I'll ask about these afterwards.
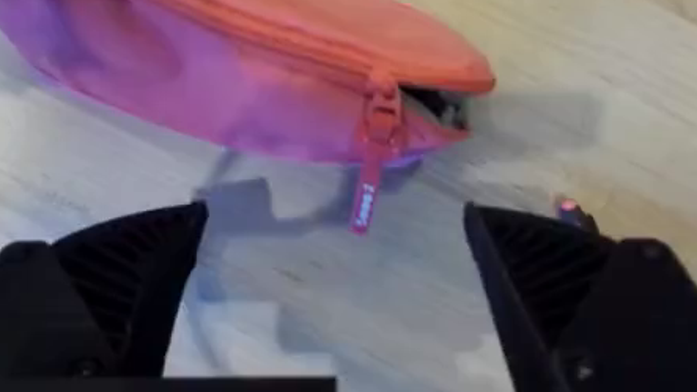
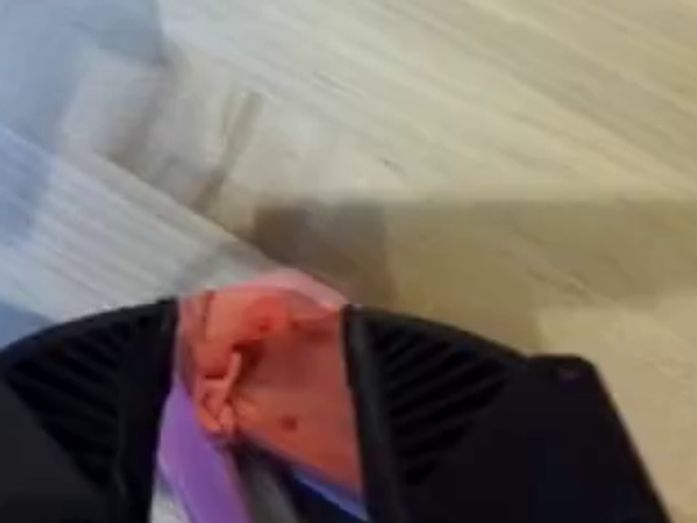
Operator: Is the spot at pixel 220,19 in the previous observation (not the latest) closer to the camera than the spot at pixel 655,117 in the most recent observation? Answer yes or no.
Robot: Yes
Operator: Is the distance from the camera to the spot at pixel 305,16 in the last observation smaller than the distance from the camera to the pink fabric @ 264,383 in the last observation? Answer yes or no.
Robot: No
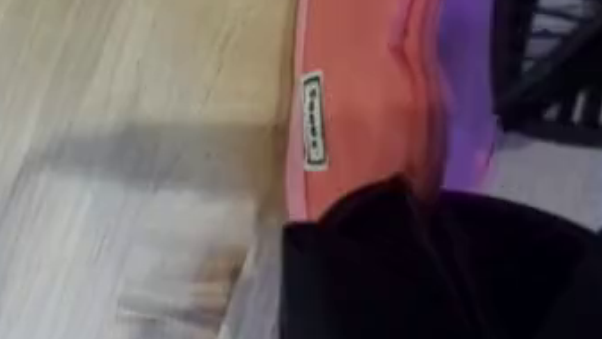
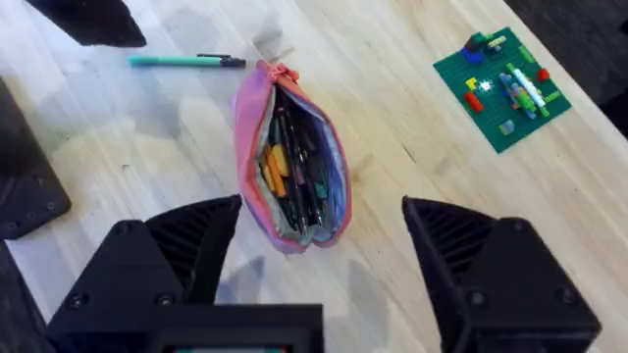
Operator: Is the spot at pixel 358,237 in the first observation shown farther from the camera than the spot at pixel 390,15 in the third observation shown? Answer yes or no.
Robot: Yes
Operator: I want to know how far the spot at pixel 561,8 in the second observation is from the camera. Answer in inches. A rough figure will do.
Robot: Roughly 11 in
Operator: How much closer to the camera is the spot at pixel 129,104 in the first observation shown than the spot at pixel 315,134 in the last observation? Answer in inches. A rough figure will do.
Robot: 5 in
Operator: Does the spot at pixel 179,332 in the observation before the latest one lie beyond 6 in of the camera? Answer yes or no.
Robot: Yes
